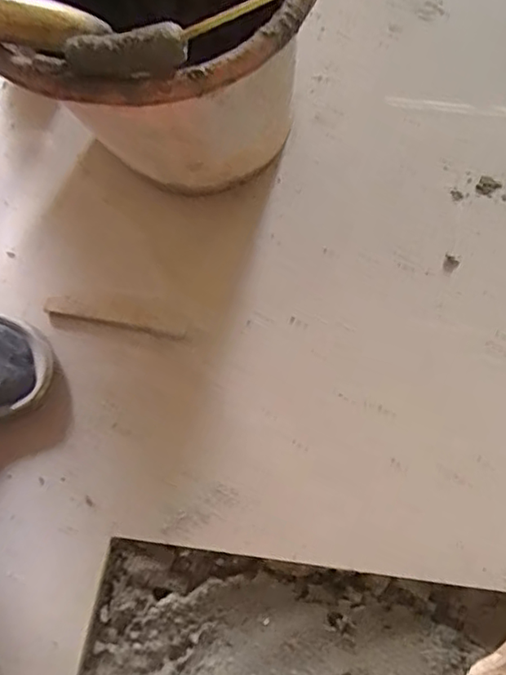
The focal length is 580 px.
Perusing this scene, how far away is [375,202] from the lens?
573 mm

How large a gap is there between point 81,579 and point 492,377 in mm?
397

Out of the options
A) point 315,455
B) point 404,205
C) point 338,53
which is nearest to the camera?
point 315,455

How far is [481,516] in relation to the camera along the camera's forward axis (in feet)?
1.497

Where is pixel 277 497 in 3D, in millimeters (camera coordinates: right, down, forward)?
(25, 140, 502)

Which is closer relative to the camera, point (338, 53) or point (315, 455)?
point (315, 455)

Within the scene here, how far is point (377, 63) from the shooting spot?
628 millimetres

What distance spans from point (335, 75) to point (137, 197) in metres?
0.248

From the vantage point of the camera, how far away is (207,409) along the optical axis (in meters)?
0.544

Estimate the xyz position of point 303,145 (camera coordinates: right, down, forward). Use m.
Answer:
(0.058, -0.196, 0.608)

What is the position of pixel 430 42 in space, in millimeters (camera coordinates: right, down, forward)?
(198, -321, 624)

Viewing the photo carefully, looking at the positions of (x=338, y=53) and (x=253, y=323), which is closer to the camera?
(x=253, y=323)

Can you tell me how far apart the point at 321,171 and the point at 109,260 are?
0.231m

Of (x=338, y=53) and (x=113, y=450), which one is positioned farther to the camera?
(x=338, y=53)

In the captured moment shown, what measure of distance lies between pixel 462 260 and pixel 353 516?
0.261m

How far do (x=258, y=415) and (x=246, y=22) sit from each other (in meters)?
0.307

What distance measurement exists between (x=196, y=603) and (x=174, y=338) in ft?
0.776

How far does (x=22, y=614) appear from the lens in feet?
1.687

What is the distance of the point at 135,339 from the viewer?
1.898 feet

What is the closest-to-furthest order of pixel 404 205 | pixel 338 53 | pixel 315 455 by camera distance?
1. pixel 315 455
2. pixel 404 205
3. pixel 338 53

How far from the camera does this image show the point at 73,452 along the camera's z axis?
0.555 metres

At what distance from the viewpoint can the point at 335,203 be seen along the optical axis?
1.903 ft

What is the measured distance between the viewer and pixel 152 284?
1.984ft
